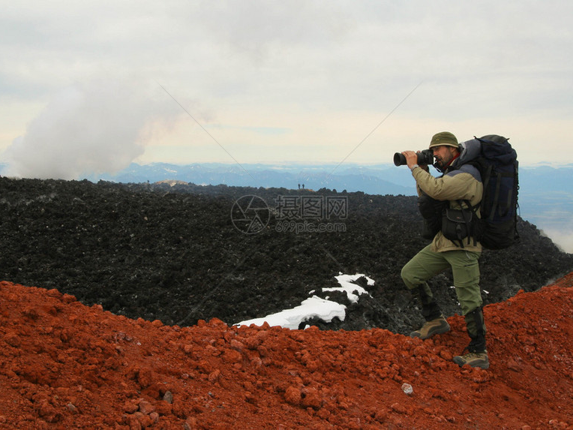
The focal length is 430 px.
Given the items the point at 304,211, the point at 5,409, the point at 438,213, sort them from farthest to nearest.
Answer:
the point at 304,211
the point at 438,213
the point at 5,409

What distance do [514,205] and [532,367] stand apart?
1877 millimetres

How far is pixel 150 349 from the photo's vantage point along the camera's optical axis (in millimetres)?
3672

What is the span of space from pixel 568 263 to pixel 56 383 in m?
14.8

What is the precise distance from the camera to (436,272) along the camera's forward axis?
478cm

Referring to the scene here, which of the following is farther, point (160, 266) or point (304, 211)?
point (304, 211)

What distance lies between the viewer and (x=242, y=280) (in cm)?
831

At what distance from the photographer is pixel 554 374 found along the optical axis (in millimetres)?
4749

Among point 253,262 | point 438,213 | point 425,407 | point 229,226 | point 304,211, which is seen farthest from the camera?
point 304,211

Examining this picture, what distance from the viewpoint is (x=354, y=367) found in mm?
4148

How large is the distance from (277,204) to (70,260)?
795 cm

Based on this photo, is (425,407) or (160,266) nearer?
(425,407)

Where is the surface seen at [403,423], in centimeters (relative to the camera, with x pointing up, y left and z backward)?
(-167, -93, -345)

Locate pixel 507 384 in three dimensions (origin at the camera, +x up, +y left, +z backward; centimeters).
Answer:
(-174, -227, -442)

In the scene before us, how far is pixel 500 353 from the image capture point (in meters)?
4.88

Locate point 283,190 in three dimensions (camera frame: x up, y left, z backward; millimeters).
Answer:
(1158, 123, -20251)

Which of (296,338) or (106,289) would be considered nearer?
(296,338)

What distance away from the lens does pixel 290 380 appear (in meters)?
3.70

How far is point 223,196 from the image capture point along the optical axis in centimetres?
1543

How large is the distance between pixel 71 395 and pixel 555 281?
493 inches

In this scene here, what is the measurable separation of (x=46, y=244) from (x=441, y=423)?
323 inches

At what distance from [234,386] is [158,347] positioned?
795 mm

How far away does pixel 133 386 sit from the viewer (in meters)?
3.02
